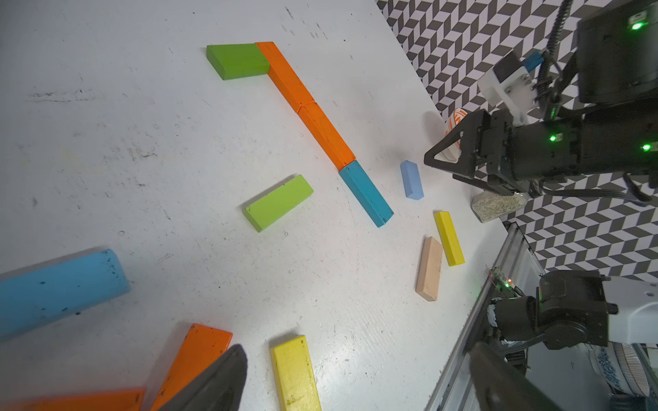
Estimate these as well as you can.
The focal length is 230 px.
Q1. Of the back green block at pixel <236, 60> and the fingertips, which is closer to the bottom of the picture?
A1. the fingertips

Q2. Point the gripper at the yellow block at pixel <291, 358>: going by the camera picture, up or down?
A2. down

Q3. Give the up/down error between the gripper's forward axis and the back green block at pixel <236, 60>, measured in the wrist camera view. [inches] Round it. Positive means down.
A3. -5

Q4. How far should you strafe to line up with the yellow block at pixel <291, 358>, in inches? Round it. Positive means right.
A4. -2

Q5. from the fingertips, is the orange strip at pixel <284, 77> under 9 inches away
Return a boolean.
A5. false

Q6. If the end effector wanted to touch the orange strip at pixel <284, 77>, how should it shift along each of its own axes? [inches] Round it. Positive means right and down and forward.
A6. [-3, -4, 11]

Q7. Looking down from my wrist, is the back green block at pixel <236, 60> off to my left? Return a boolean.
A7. true

